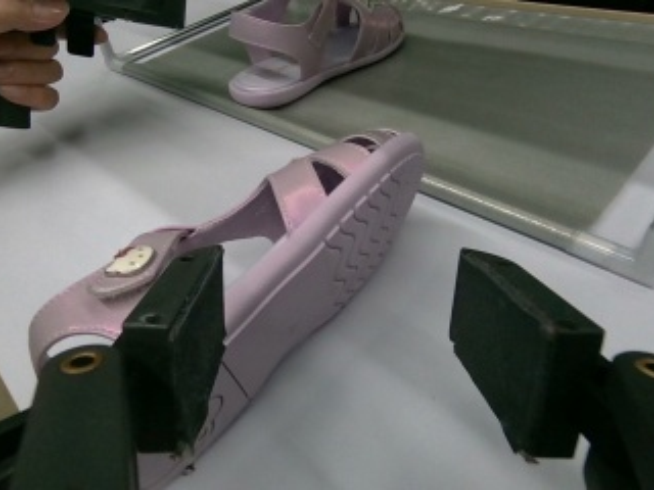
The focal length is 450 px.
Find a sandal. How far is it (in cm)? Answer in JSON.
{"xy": [303, 54], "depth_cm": 31.5}
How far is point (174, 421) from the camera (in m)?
0.072
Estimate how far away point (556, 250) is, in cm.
20.4
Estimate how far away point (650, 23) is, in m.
0.347
